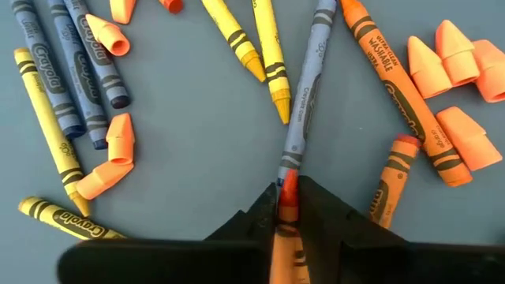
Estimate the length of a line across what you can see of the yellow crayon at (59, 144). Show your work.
True span: about 9.2 cm
Endpoints: (22, 48), (87, 215)
Span in the image = sqrt((87 - 22)^2 + (215 - 48)^2) = 179 px
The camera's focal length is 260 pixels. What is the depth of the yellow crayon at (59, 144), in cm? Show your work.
Depth = focal length * true span / span in the image = 260 * 9.2 / 179 = 13.4 cm
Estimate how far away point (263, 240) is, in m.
0.06
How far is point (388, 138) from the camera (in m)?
0.10
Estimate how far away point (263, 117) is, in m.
0.11
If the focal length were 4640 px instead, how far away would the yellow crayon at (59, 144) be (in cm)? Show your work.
Depth = focal length * true span / span in the image = 4640 * 9.2 / 179 = 238.5 cm
